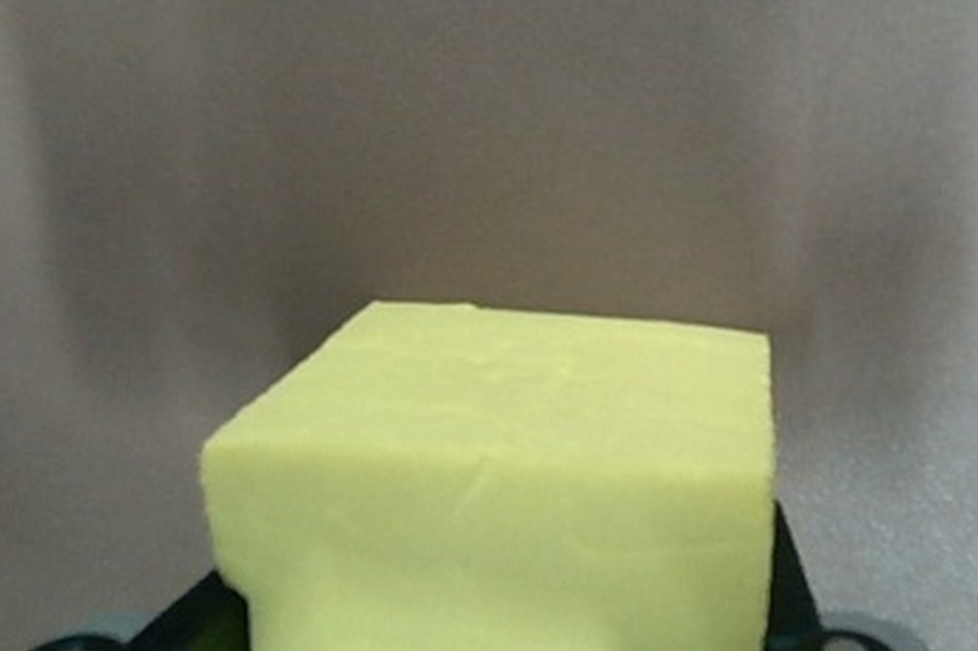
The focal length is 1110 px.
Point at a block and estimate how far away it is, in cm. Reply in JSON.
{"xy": [490, 524], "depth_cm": 11.3}
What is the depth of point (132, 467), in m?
0.183
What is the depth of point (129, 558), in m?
0.185
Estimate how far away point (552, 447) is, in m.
0.114
